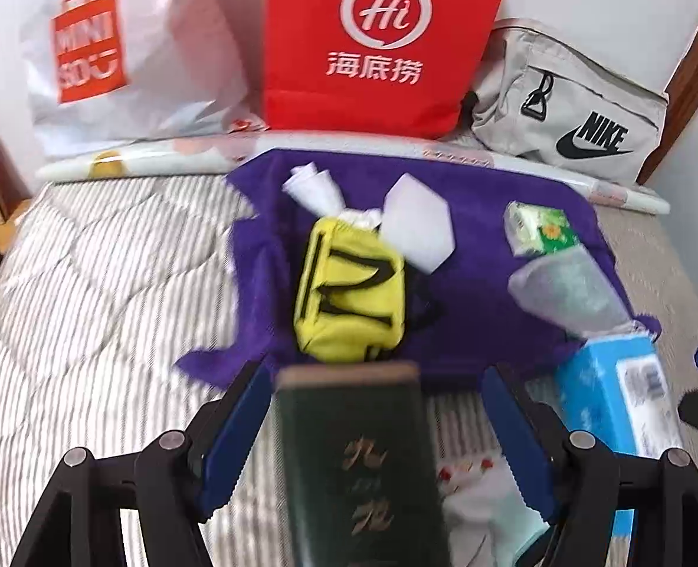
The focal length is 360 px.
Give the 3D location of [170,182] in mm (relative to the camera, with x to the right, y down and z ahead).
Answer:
(-181, -99, 325)

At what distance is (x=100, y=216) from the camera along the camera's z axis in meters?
0.291

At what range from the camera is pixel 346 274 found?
260 millimetres

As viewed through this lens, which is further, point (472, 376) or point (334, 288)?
point (334, 288)

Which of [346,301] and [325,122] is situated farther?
[325,122]

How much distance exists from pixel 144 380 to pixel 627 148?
2.010ft

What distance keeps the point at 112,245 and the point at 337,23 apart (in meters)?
0.292

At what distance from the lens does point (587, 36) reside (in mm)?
372

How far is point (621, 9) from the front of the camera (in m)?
0.317

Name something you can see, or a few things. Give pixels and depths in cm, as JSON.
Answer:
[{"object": "striped bed", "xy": [106, 312], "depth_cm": 24.5}, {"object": "purple towel", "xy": [478, 312], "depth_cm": 28.8}, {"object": "dark green box", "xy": [363, 477], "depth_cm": 15.7}, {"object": "yellow pouch", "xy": [351, 300], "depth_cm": 24.9}]

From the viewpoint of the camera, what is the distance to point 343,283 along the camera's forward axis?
0.255 meters

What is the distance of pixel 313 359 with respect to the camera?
225 millimetres

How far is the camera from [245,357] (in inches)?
8.25

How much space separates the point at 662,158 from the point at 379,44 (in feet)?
2.136

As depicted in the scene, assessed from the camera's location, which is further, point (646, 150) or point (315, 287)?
point (646, 150)

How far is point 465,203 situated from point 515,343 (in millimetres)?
154

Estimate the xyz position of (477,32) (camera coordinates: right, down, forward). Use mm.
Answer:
(126, -256, 288)

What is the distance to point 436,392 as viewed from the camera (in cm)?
25.0
